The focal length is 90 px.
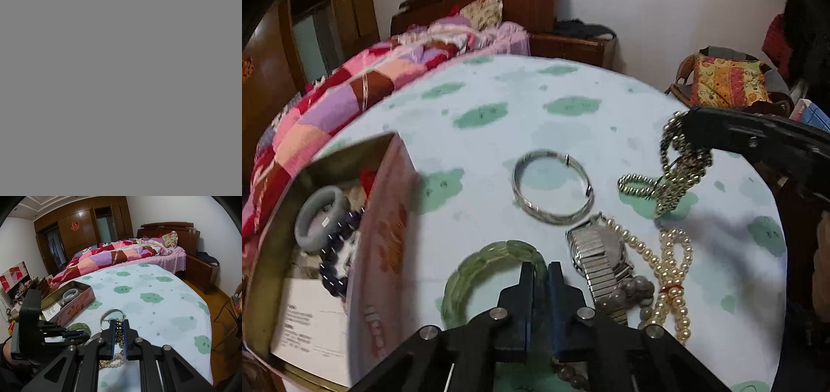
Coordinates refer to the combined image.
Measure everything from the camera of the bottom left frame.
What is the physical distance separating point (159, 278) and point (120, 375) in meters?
0.337

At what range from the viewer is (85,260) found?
96.0 cm

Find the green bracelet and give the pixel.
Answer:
(78, 326)

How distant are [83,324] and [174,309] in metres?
0.236

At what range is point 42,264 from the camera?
224.2 cm

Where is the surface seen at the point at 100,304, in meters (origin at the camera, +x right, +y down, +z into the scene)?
(-0.055, 0.016, 0.288)

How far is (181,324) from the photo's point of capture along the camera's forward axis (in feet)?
0.550

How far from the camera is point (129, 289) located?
314 mm

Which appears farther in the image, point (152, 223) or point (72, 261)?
point (152, 223)

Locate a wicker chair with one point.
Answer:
(235, 301)

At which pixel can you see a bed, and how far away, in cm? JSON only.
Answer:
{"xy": [121, 256], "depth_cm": 99.7}

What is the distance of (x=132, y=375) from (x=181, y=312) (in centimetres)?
18.3

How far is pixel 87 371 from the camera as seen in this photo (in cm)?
4.2

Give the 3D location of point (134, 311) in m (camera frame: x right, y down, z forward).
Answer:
(0.042, 0.033, 0.239)

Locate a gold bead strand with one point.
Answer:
[119,333]

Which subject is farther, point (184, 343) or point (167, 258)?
point (167, 258)

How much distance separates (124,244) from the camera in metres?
1.249

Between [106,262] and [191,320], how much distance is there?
966mm

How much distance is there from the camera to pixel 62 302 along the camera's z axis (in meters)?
0.324

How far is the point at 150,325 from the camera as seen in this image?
194mm

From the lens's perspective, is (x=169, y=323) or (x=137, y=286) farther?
(x=137, y=286)
